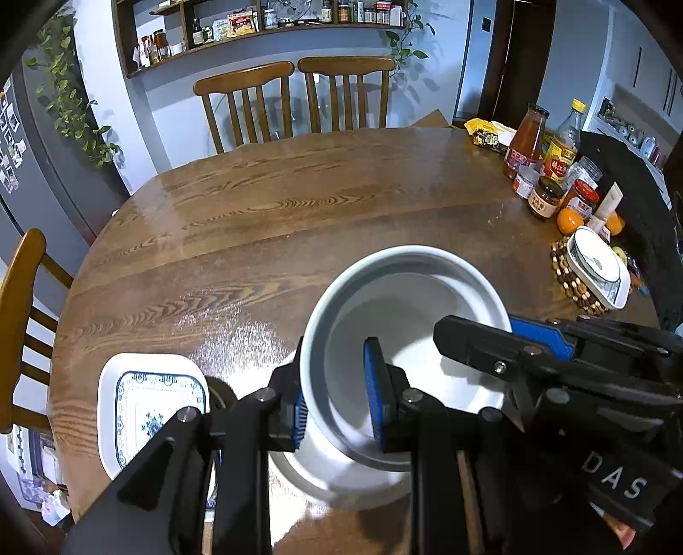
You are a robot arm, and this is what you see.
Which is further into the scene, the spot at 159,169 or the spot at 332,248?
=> the spot at 159,169
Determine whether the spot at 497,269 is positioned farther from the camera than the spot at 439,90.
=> no
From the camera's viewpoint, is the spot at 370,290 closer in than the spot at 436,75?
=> yes
